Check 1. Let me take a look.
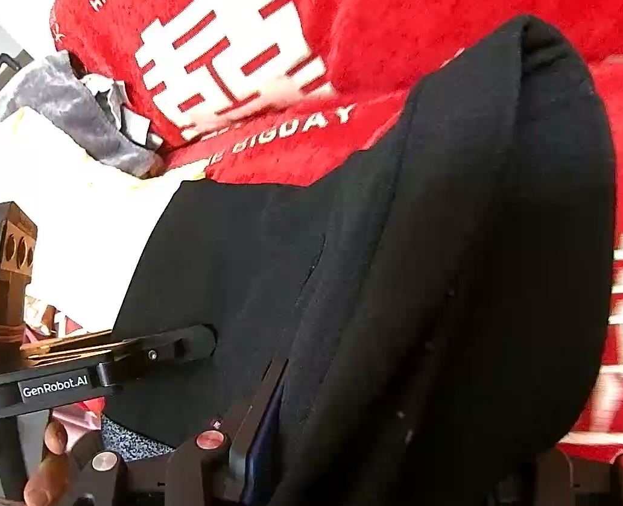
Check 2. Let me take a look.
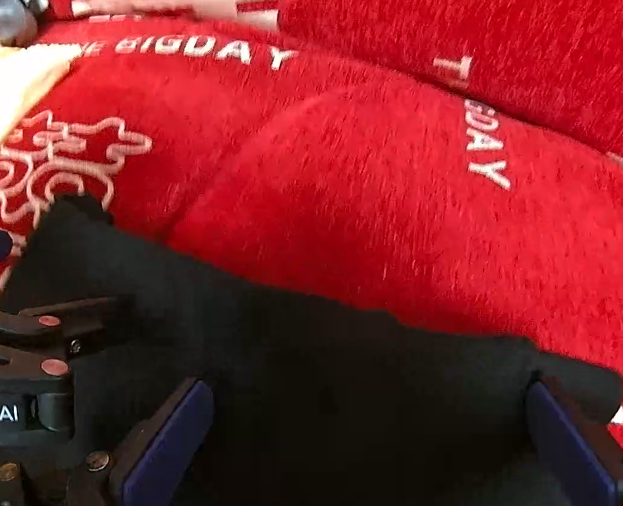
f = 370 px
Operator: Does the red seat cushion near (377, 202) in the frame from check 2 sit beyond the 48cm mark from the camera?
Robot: no
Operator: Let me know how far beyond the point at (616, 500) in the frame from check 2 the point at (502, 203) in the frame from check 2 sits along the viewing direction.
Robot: That's about 18.8cm.
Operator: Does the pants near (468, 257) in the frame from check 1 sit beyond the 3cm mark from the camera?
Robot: yes
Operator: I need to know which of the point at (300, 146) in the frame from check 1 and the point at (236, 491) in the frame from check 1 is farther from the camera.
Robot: That would be the point at (300, 146) in the frame from check 1.
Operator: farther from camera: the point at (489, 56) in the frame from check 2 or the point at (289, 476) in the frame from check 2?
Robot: The point at (489, 56) in the frame from check 2, it's more distant.
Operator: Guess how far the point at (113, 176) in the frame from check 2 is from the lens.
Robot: Its depth is about 24.0cm.
